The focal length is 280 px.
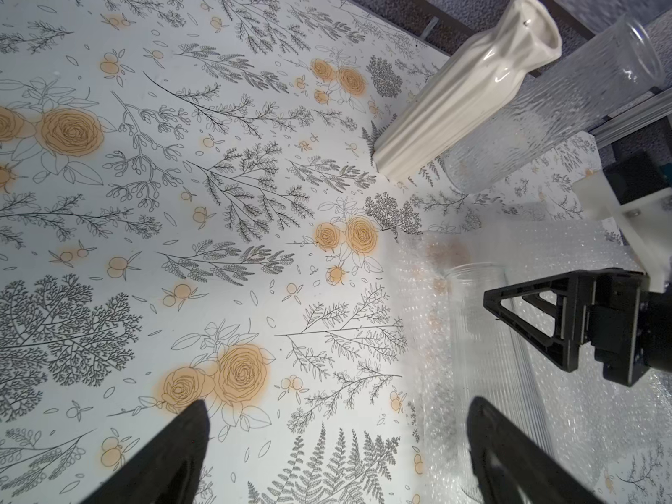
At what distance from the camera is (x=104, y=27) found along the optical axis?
0.802 ft

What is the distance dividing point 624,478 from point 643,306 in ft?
1.357

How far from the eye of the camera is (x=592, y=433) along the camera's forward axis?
39.3 cm

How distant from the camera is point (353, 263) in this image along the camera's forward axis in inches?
11.74

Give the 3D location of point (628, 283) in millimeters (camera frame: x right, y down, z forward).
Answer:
(185, 19, 180)

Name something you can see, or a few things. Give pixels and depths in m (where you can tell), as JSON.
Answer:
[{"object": "white ceramic vase", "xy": [451, 109], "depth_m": 0.247}, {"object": "clear textured vase", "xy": [560, 109]}]

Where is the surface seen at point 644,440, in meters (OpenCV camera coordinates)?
(0.490, 0.282, 0.454)

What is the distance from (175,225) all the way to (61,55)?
15.5 centimetres

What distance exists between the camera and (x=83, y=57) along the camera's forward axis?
231mm

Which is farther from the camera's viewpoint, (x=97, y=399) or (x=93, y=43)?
(x=93, y=43)

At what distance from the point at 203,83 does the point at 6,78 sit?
136 mm

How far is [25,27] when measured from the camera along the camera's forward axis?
218mm

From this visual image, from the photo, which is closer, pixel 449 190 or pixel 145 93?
pixel 145 93

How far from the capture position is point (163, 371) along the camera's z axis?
0.676 feet

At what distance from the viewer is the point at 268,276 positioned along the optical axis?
256 mm

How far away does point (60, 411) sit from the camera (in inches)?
7.01

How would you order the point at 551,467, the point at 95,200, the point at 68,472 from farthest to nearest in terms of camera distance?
the point at 95,200
the point at 68,472
the point at 551,467

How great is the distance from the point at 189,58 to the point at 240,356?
10.46 inches
